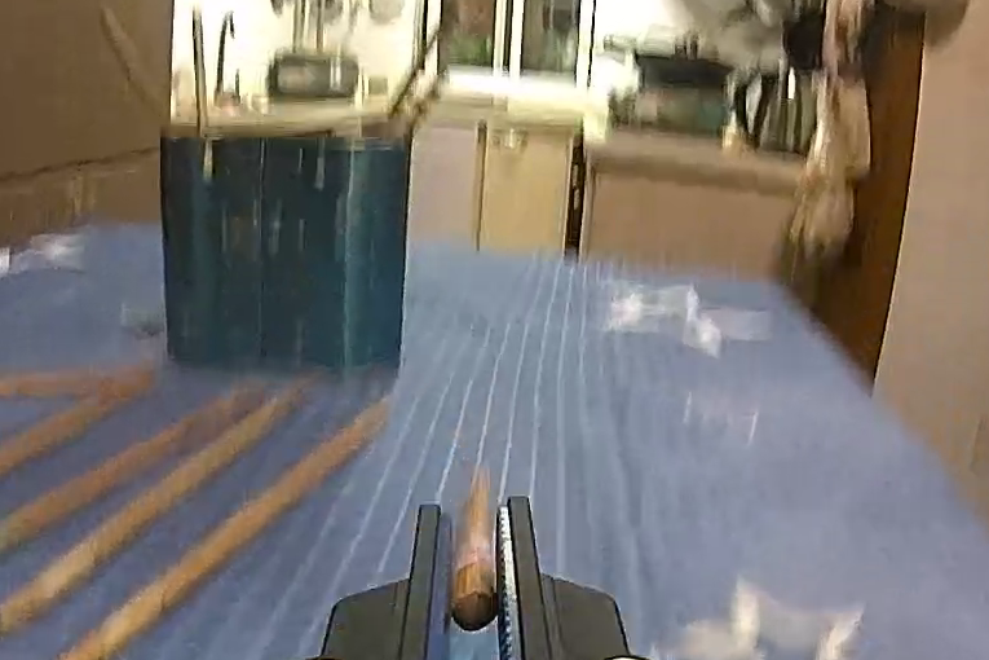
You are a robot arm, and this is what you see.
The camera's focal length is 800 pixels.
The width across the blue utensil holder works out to six inches.
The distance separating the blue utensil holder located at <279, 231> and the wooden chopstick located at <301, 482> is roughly six inches.
